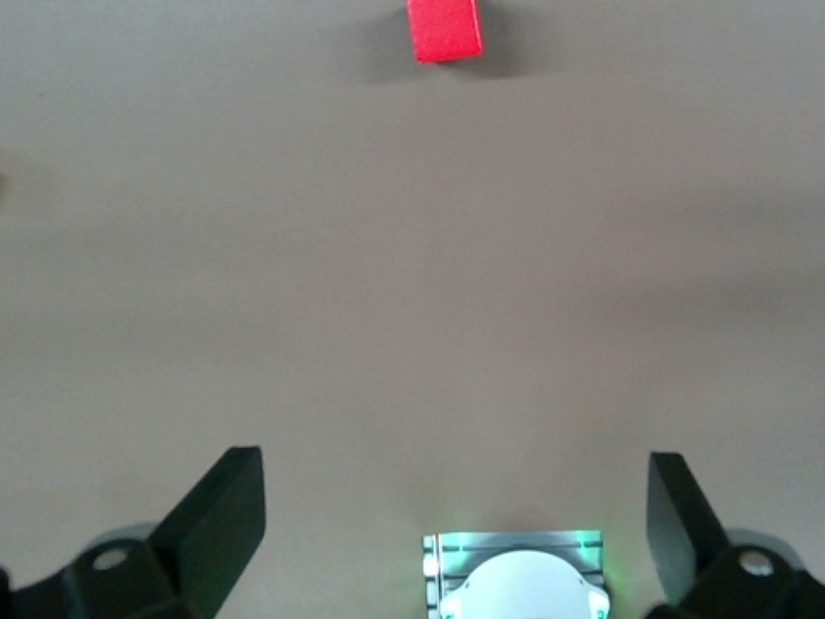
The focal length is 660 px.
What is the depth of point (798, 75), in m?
0.581
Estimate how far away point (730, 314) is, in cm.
64.3
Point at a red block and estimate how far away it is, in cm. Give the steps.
Position in the image: (442, 16)
Endpoints: (410, 30), (478, 19)
Apparent span = √((478 - 410)² + (30 - 19)²) = 69 px
Real span ≈ 5.1 cm
Depth = focal length · real span / apparent span = 660 · 5.1 / 69 = 48.8 cm
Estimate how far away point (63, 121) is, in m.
0.581
